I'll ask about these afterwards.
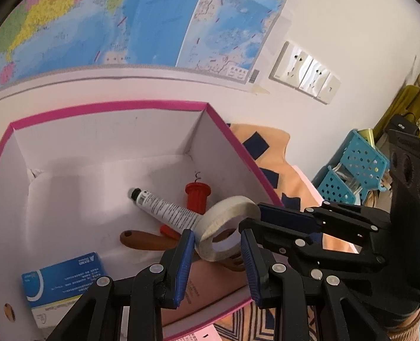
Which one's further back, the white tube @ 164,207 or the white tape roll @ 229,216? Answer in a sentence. The white tube is further.
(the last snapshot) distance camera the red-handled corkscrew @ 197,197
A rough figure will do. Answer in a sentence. The depth is 0.24 m.
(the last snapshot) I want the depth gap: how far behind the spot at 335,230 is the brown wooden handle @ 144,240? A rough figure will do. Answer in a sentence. It's 0.06 m deeper.
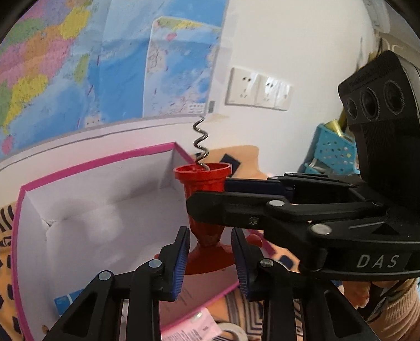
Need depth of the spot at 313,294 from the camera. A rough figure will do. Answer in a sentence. Its depth is about 0.05 m.
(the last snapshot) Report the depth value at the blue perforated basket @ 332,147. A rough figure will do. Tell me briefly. Somewhere near 0.64 m.
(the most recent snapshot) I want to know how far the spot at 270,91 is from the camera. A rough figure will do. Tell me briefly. Depth: 0.40 m.
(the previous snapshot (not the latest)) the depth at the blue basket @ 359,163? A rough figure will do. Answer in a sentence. It's 0.59 m away.
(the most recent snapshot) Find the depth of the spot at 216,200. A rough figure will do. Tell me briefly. 0.08 m, roughly.
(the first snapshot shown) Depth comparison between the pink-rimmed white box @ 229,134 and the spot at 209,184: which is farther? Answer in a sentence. The spot at 209,184 lies farther out.
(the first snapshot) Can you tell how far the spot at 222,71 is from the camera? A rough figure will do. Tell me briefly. Close to 0.27 m.
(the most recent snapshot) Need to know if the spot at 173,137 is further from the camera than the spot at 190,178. yes
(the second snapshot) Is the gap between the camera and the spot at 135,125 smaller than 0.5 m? yes
